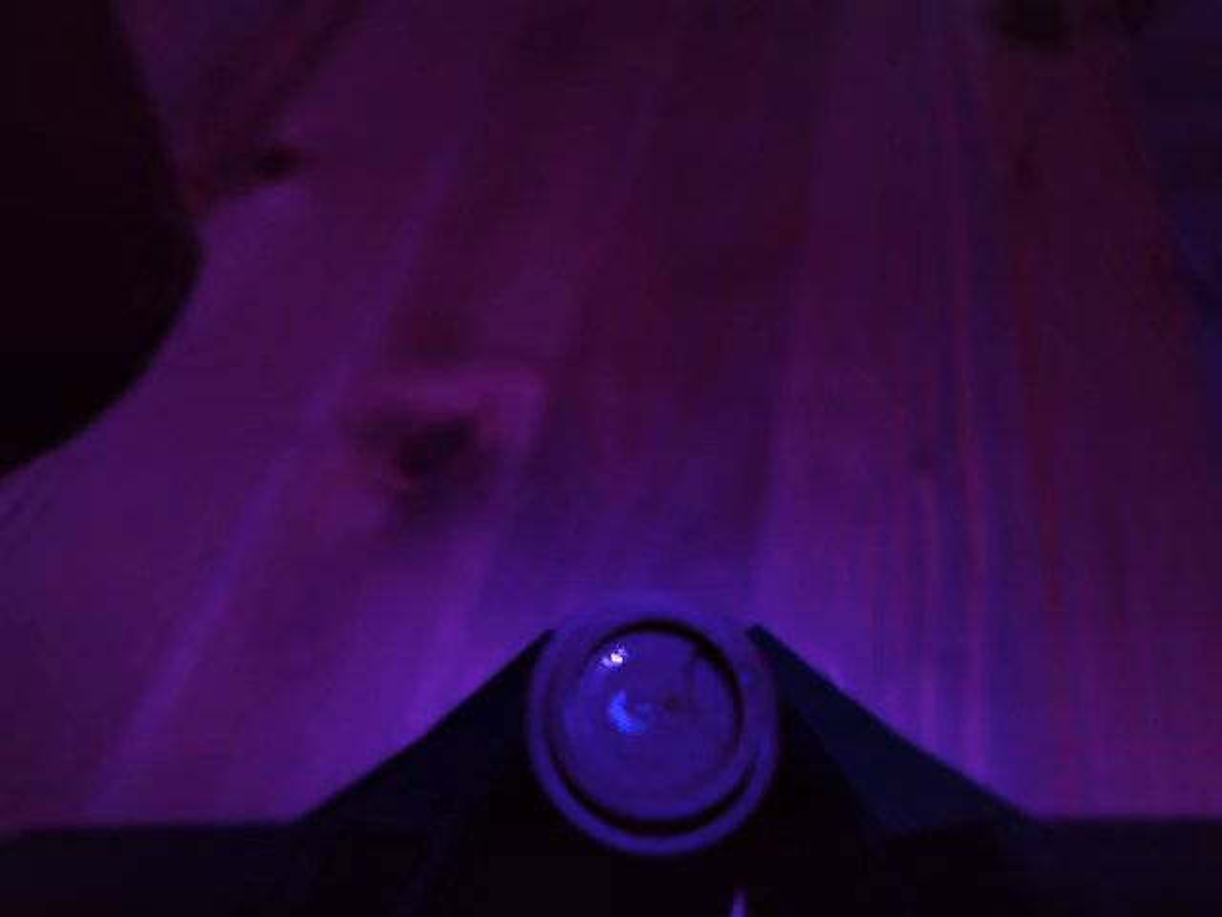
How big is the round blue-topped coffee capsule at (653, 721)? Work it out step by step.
Physical span ≈ 2.7 cm
Endpoints: (653, 595), (653, 853)
Span in the image = 853 − 595 = 258 px
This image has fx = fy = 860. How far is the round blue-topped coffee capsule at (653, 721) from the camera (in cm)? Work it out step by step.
Depth = focal length × physical span / span in the image = 860 × 2.7 / 258 = 9.0 cm
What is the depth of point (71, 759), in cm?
13.2
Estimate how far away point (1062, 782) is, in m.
0.13
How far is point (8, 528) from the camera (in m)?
0.15
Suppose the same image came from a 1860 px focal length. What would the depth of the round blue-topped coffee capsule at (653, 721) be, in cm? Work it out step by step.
Depth = focal length × physical span / span in the image = 1860 × 2.7 / 258 = 19.5 cm
